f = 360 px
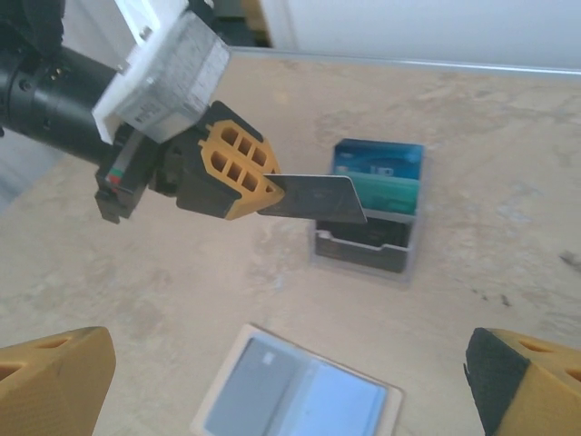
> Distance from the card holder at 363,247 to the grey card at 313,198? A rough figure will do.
133 mm.
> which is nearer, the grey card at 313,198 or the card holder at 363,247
The grey card.
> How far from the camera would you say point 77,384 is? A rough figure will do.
80 mm.
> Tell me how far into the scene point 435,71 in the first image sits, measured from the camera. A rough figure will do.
534 mm.
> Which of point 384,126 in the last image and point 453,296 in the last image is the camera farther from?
Point 384,126 in the last image.
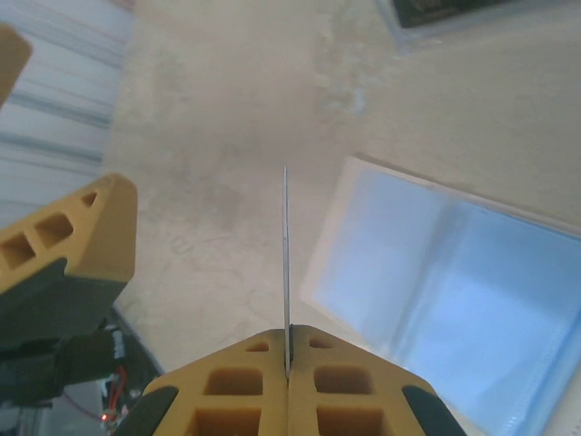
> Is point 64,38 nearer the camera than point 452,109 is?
No.
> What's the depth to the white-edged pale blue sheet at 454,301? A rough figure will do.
183 mm.
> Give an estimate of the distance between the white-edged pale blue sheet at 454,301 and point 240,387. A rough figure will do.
146 mm.
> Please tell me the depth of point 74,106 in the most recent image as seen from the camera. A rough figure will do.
647 mm.
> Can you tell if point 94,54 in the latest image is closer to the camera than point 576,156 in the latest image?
No.
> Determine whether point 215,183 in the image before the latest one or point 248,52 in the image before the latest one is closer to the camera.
Point 215,183 in the image before the latest one.
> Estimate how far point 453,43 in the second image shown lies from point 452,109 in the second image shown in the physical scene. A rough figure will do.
40 mm.
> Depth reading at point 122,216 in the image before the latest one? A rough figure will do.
206 mm.
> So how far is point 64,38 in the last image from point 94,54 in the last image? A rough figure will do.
49 mm.
